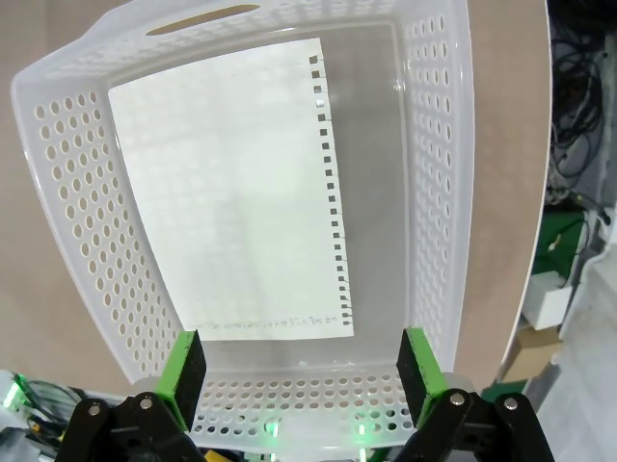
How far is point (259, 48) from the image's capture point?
0.572ft

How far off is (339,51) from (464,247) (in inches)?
4.88

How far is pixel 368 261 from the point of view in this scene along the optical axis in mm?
238

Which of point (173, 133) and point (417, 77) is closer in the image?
point (417, 77)

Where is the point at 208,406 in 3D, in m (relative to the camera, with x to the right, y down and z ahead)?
(-0.085, 0.142, 0.264)

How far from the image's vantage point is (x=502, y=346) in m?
0.279

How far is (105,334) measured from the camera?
0.187m

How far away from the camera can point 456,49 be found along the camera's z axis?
4.45 inches

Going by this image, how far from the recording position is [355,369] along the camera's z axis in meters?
0.286

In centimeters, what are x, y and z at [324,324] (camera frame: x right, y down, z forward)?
(1.1, 6.7, 26.6)

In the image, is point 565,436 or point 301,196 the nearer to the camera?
point 301,196

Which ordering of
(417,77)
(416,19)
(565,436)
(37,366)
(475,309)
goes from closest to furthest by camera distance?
(416,19) → (417,77) → (475,309) → (37,366) → (565,436)

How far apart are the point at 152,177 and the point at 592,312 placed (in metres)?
1.513

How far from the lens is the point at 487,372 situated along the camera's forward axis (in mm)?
294

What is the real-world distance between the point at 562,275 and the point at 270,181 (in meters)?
1.352

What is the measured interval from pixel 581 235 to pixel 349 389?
1.256 meters

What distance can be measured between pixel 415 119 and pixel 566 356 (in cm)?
152.8

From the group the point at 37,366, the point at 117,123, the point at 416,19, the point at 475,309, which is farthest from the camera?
the point at 37,366

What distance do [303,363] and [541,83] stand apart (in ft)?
0.927

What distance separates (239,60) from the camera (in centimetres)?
17.7

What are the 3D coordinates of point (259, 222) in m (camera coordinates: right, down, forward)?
(-0.032, -0.010, 0.225)

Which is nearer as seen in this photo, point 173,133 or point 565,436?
point 173,133

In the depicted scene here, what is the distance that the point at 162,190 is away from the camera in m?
0.216
